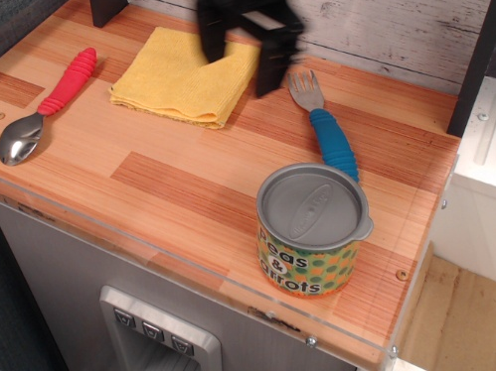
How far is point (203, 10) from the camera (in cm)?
41.9
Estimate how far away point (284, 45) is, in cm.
38.4
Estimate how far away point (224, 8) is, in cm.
41.6
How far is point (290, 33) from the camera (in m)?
0.381
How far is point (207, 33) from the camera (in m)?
0.430
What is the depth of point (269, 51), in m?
0.383
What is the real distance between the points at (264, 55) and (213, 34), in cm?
6.1
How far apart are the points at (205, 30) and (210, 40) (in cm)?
1.1
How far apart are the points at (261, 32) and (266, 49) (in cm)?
1.7
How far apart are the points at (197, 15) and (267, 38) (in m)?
0.069
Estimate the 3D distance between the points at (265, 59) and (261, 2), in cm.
3.6
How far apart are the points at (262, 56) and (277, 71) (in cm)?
2.6
